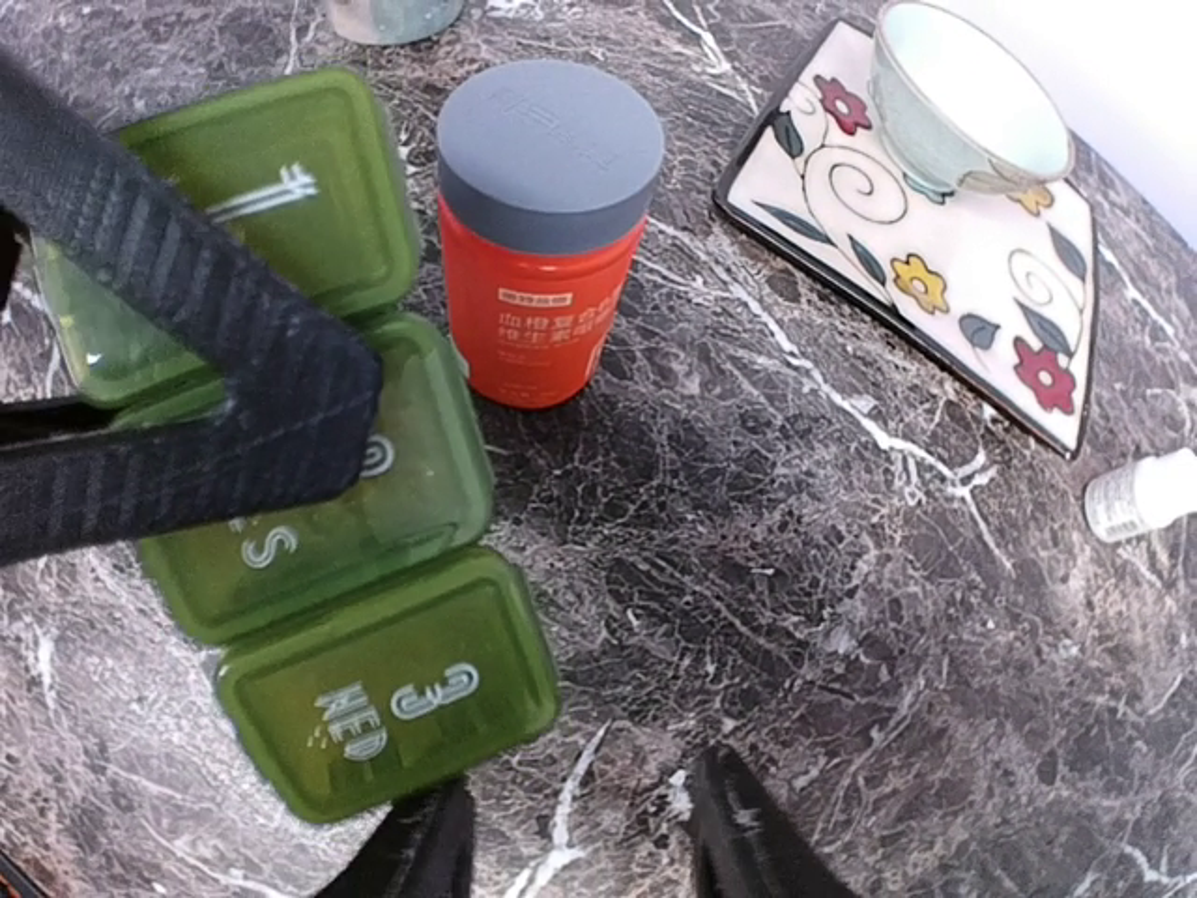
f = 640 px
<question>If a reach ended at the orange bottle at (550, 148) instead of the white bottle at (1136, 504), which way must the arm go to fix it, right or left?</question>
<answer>right</answer>
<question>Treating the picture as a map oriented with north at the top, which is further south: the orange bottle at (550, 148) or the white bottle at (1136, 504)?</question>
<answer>the white bottle</answer>
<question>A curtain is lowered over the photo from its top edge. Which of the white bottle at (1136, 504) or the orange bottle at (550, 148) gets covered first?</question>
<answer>the orange bottle</answer>
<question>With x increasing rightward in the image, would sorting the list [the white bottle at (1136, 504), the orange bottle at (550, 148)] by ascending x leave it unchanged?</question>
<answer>no</answer>
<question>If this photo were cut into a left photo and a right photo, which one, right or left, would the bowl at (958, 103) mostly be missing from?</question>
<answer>left</answer>
